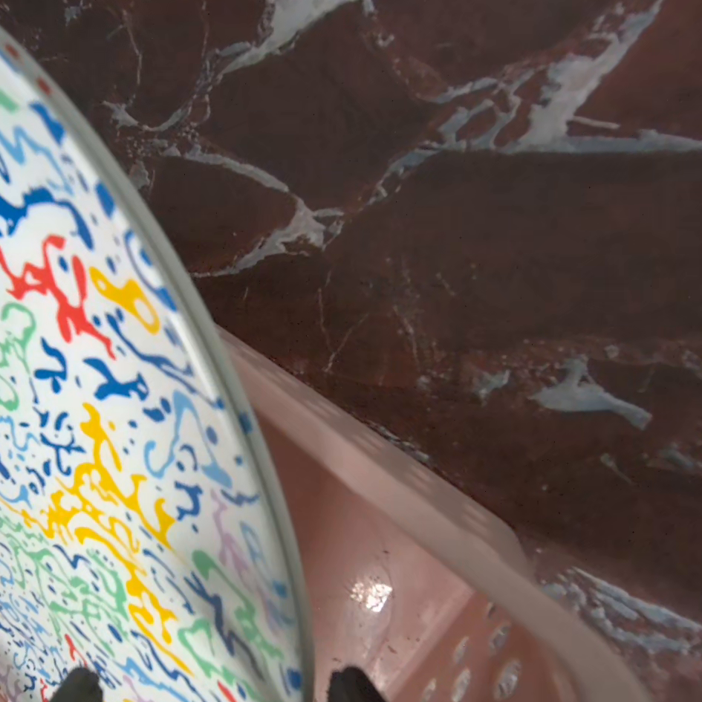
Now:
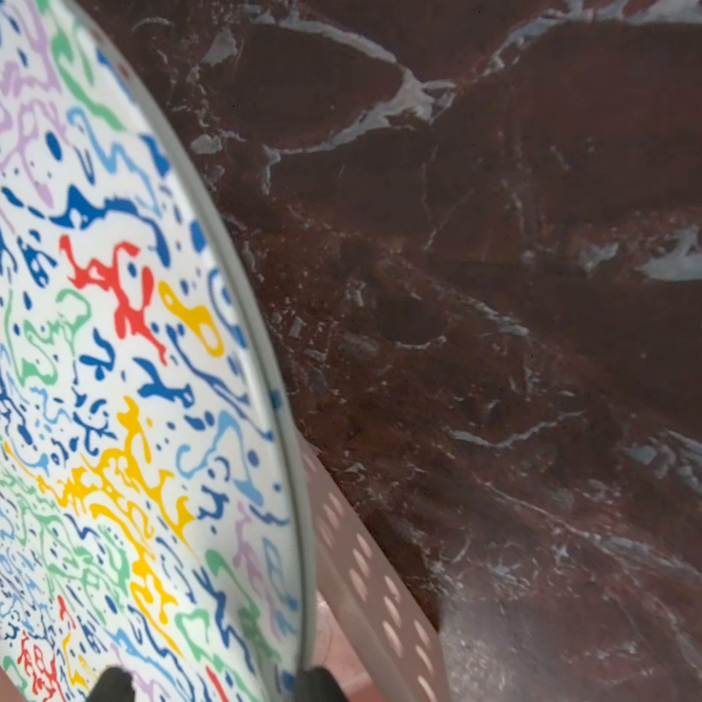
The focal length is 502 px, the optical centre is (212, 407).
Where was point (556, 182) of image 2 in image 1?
[444, 308]
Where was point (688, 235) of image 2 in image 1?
[578, 365]
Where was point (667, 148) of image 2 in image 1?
[549, 276]
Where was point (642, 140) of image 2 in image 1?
[524, 267]
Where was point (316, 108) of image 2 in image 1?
[220, 235]
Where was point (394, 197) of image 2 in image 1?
[294, 320]
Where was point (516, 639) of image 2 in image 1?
out of view
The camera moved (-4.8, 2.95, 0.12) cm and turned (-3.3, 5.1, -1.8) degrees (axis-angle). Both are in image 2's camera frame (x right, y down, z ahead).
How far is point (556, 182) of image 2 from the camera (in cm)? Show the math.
In image 1: (444, 308)
Lens distortion: small, but non-square pixels can throw off triangulation
Depth ≈ 15.2 cm
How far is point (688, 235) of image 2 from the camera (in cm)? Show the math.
In image 1: (578, 365)
Lens distortion: small, but non-square pixels can throw off triangulation
Depth ≈ 14.2 cm
